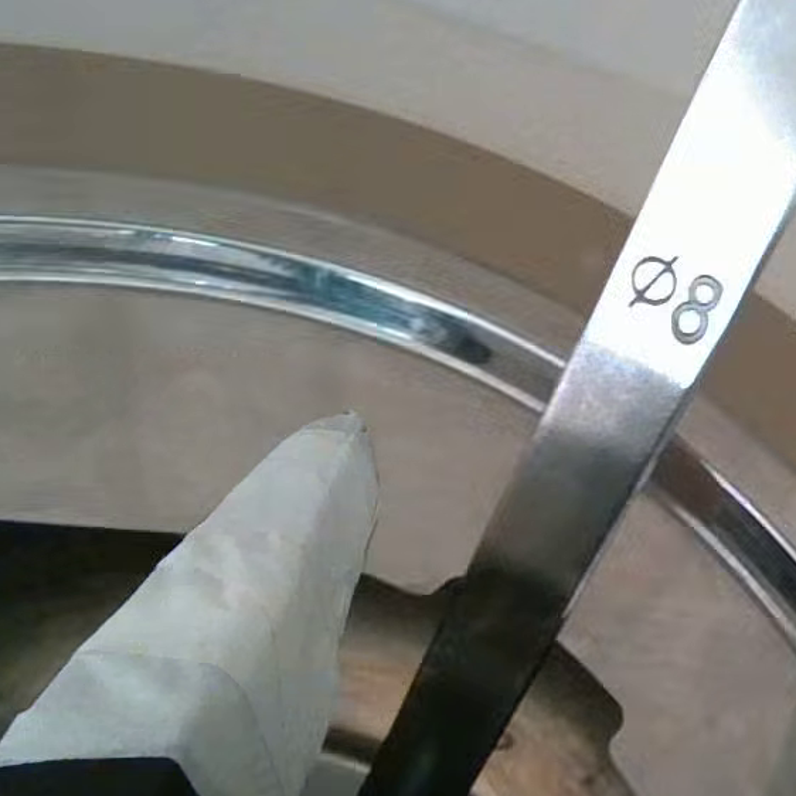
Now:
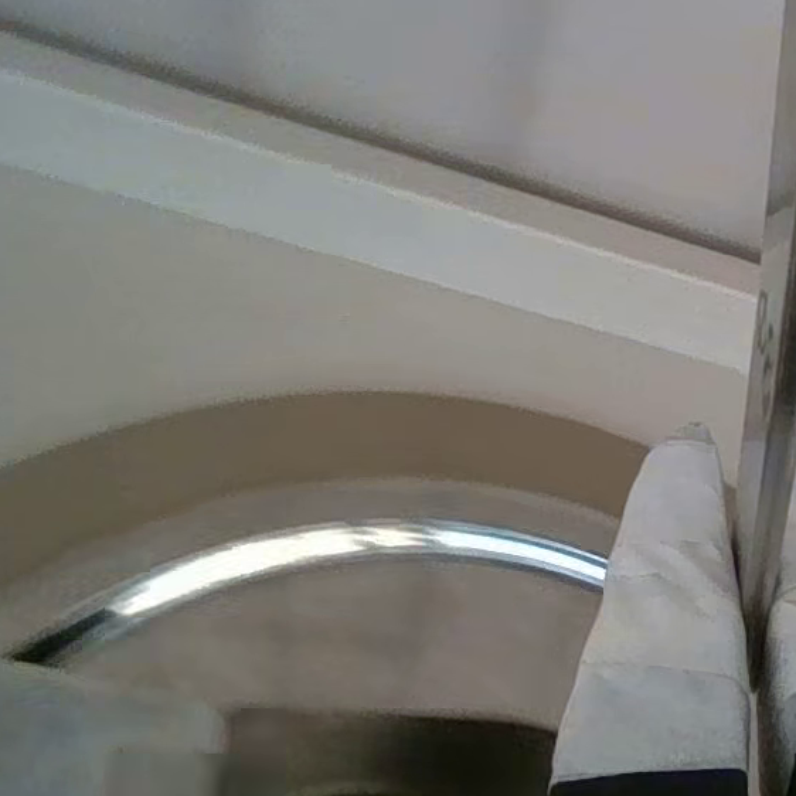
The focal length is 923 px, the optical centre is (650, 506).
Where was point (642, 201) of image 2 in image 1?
out of view
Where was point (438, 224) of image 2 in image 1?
out of view
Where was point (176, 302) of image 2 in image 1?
out of view
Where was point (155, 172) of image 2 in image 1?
out of view
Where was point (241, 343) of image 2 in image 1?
out of view
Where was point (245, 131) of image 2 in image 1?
out of view
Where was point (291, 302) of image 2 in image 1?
out of view
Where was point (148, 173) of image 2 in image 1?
out of view
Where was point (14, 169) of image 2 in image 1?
out of view
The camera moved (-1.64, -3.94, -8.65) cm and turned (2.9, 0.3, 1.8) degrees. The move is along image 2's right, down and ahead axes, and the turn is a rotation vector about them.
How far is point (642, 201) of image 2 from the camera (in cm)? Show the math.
Same point in image 1: out of view, so can't triangulate
Depth by eye ≈ 30.0 cm
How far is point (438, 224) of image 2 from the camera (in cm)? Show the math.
Same point in image 1: out of view, so can't triangulate
Depth by eye ≈ 28.0 cm
